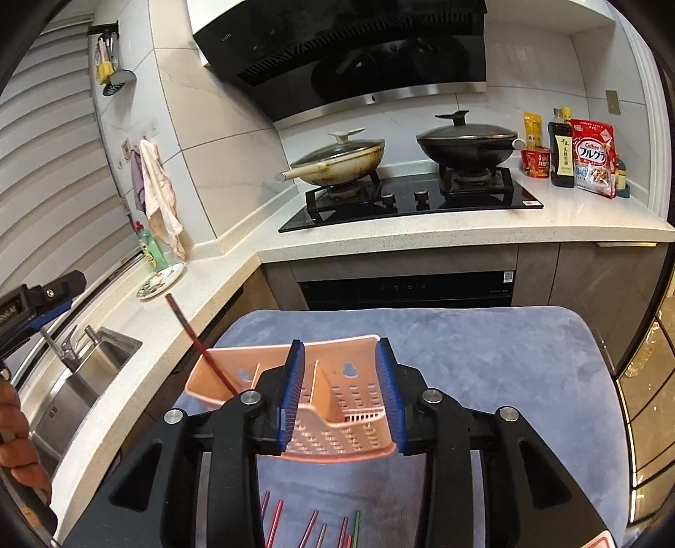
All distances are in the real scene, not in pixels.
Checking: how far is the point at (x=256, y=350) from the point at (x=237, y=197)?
about 0.737 meters

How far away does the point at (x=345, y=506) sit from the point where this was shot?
about 0.204 meters

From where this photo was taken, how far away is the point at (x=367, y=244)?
about 0.595 meters

